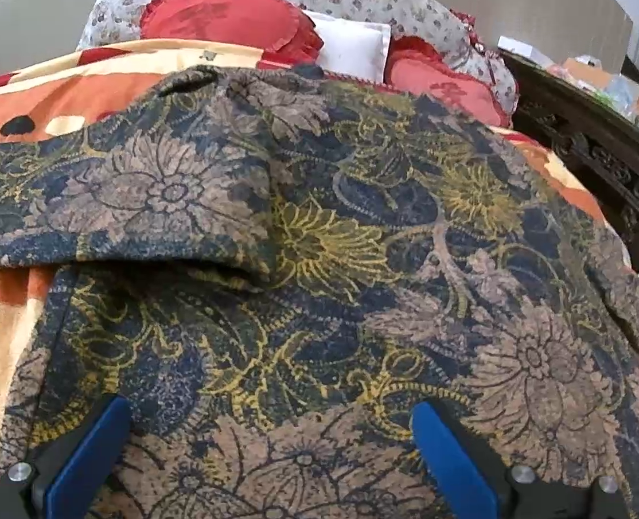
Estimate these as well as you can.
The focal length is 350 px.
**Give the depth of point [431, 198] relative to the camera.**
It's roughly 10.0 inches from the lens.

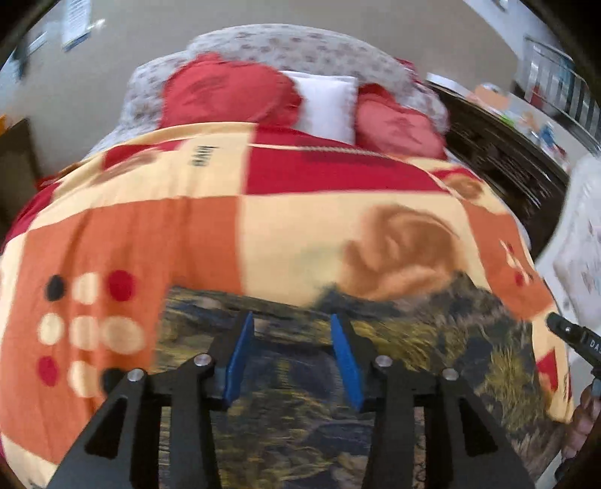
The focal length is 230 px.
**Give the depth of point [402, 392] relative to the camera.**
It's roughly 2.2 inches from the lens.

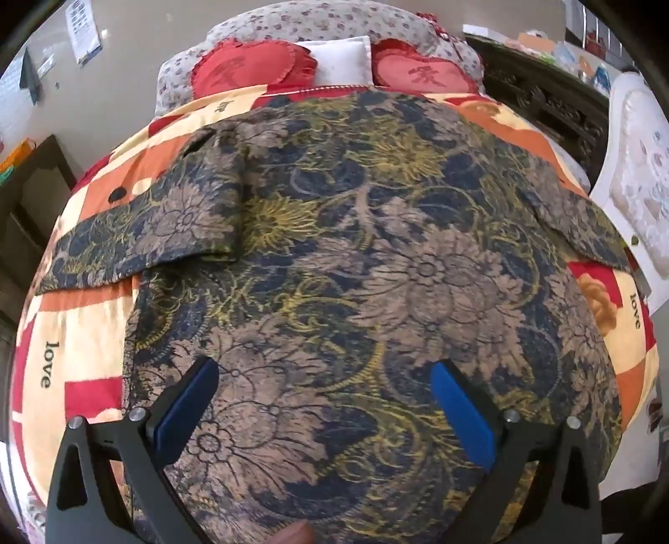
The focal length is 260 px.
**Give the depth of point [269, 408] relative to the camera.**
It's roughly 5.7 inches from the lens.

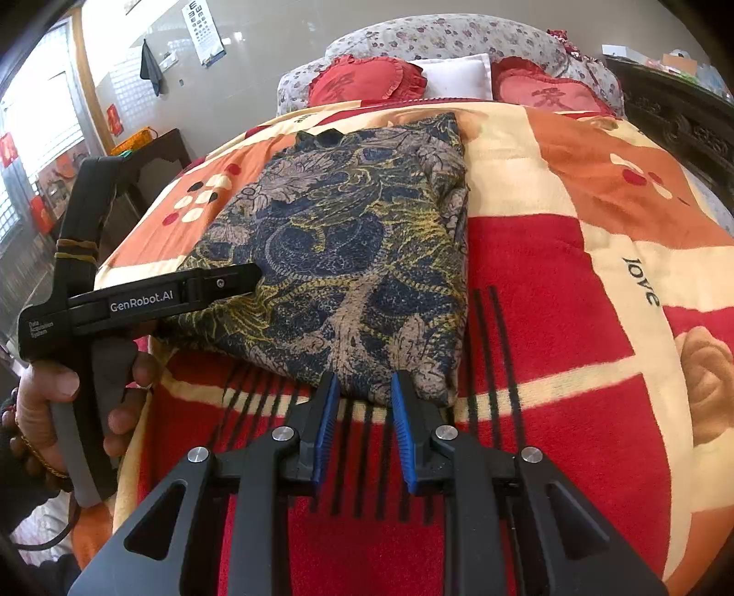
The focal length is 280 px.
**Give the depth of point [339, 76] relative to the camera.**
It's roughly 25.9 inches from the lens.

